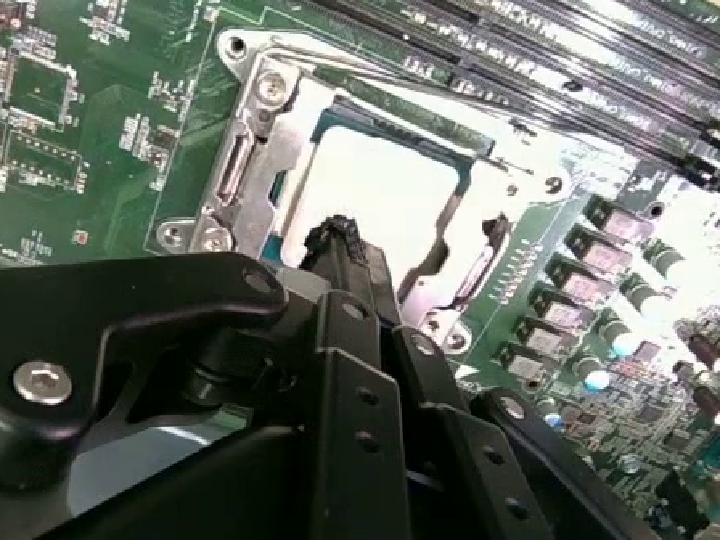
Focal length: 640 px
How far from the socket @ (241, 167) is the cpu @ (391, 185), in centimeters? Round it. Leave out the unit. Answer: 4
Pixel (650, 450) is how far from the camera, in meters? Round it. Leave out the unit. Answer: 0.23
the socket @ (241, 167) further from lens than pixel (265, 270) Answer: Yep
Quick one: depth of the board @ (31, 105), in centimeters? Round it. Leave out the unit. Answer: 17
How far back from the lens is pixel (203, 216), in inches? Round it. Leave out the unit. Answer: 7
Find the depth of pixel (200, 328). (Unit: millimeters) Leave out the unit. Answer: 103
